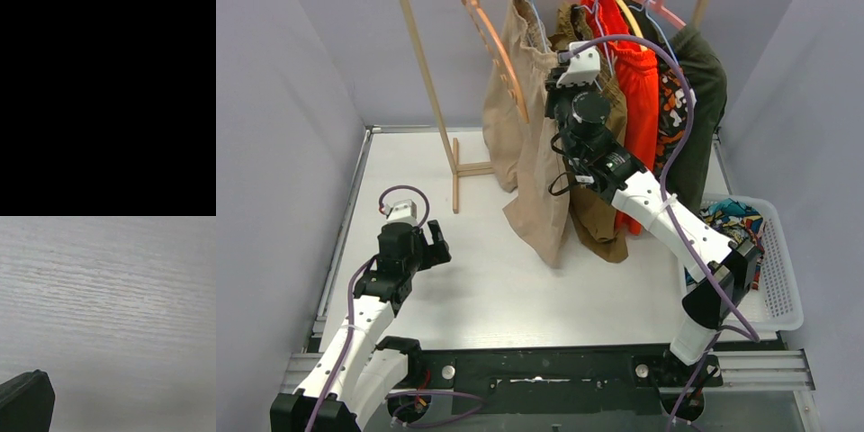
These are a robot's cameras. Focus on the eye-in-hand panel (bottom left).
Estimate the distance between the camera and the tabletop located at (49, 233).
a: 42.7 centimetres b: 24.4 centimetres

b: 24.4 centimetres

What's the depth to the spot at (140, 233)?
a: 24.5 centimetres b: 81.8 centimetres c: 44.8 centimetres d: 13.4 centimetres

a: 24.5 centimetres

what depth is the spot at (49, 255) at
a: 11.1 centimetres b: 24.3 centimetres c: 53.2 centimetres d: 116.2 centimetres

b: 24.3 centimetres

